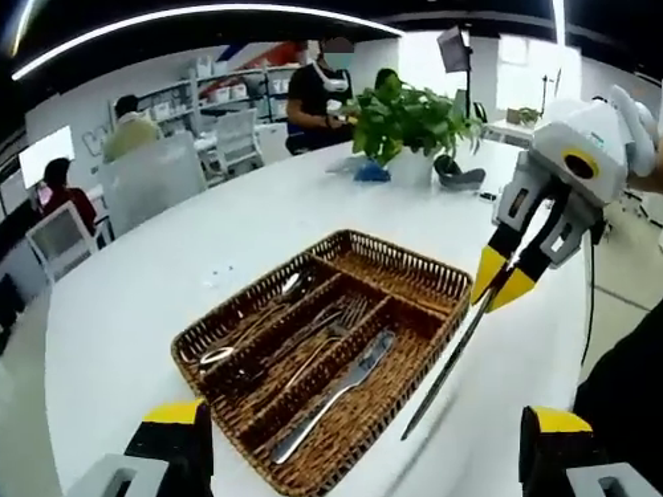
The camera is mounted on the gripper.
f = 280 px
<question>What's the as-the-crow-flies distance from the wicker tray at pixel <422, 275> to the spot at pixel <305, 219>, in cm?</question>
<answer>About 34.5 centimetres.</answer>
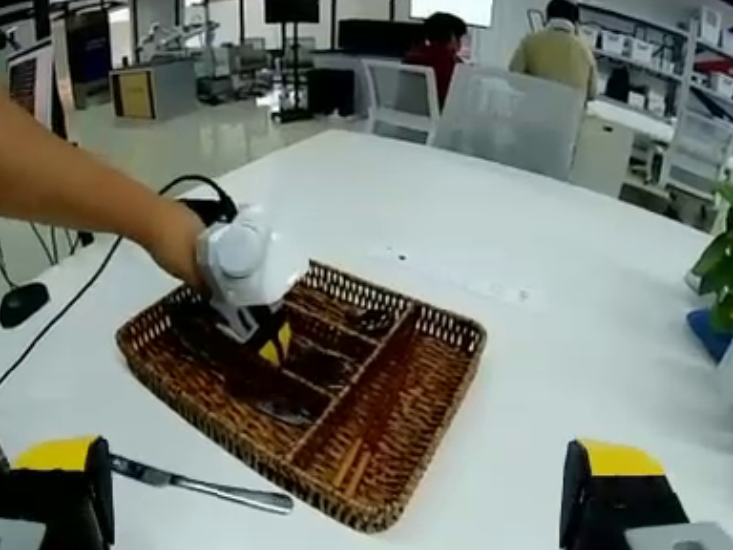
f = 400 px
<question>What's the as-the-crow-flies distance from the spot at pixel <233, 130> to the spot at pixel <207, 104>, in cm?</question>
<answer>About 163.7 centimetres.</answer>
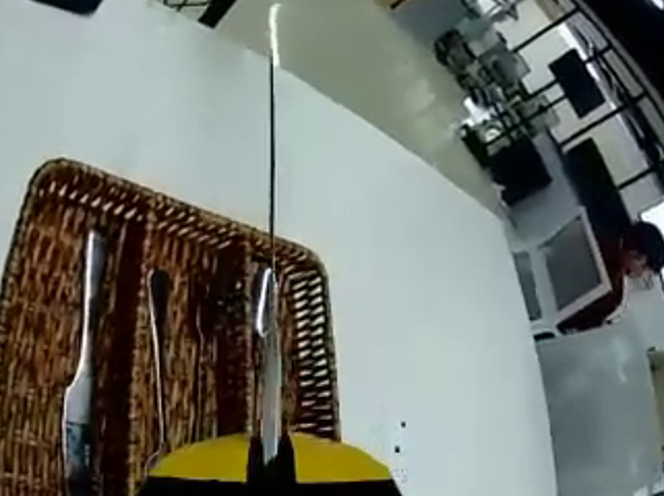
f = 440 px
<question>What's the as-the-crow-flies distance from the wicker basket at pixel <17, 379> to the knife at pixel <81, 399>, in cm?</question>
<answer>About 4.4 centimetres.</answer>
